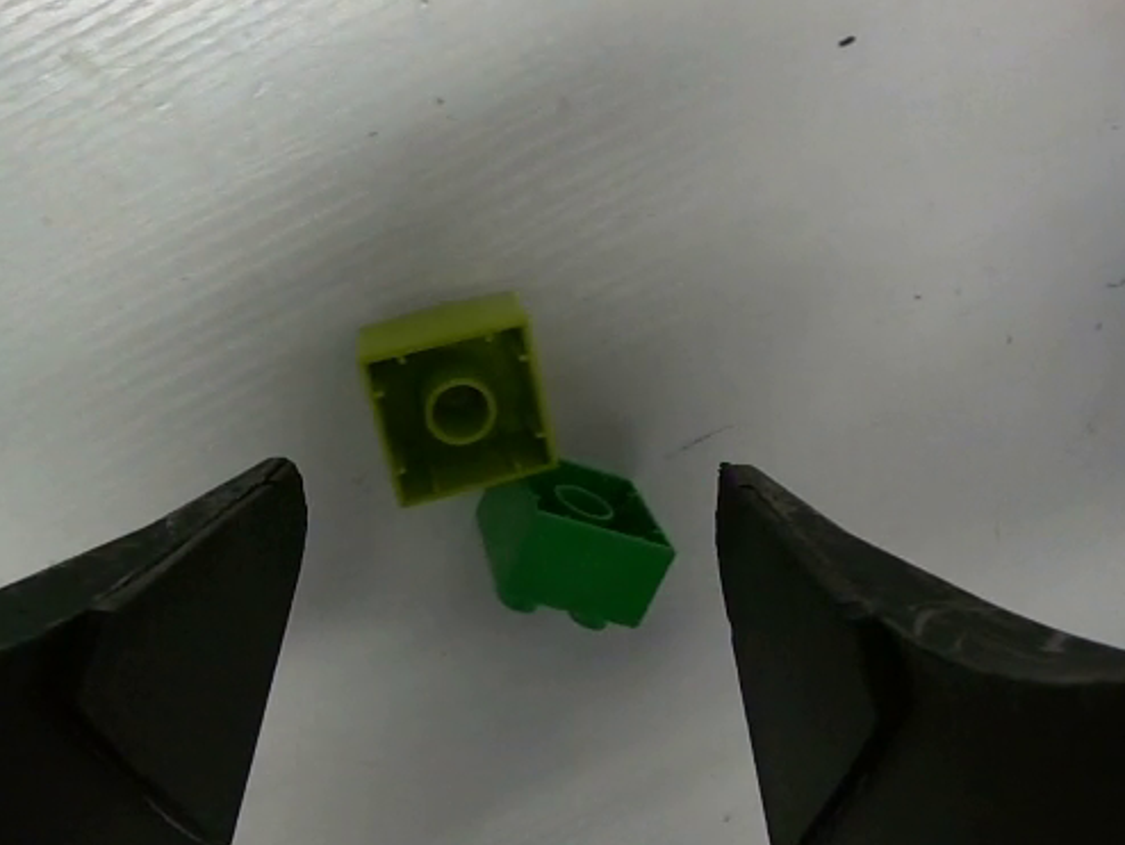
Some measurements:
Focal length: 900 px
Operator: Give your best guess for how wide the green lego seen at 452,379 is.
[A] 0.067 meters [B] 0.031 meters [C] 0.142 meters
Robot: B
